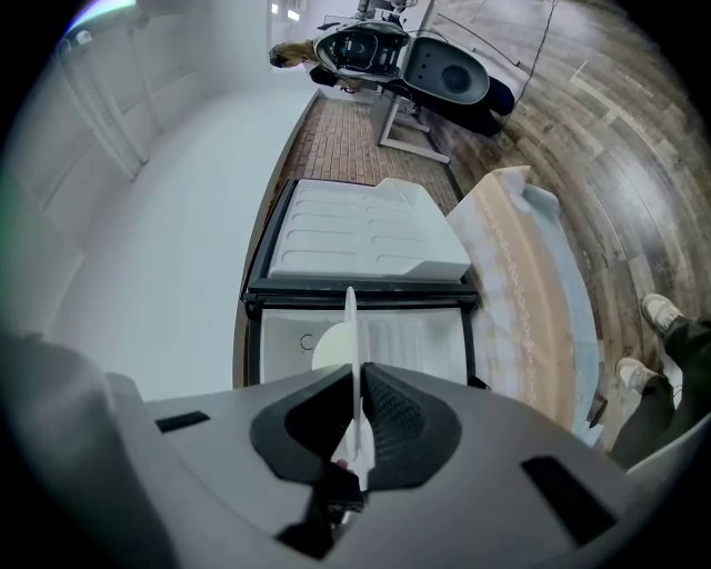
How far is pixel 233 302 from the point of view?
1.724 ft

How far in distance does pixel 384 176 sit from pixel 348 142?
49.0 centimetres

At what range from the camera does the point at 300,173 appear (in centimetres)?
94.5

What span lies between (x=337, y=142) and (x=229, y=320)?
146.6 centimetres

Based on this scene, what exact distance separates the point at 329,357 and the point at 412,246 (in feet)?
1.078

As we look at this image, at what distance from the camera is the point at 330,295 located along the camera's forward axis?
263 mm

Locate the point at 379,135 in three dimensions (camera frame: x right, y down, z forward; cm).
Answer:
(18.8, -128.4, 116.9)

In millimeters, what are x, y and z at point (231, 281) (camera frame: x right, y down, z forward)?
(-475, -5, 546)

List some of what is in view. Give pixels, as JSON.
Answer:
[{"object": "plate", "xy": [351, 333]}]

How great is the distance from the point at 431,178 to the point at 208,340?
177.6 cm

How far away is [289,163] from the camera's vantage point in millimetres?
954

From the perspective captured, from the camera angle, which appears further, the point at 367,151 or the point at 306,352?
the point at 367,151

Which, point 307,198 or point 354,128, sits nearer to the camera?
point 307,198

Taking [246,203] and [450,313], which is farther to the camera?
[246,203]

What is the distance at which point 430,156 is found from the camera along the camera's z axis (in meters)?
1.341

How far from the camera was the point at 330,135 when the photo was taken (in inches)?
45.89

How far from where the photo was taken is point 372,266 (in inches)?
12.66

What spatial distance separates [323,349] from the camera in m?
0.136
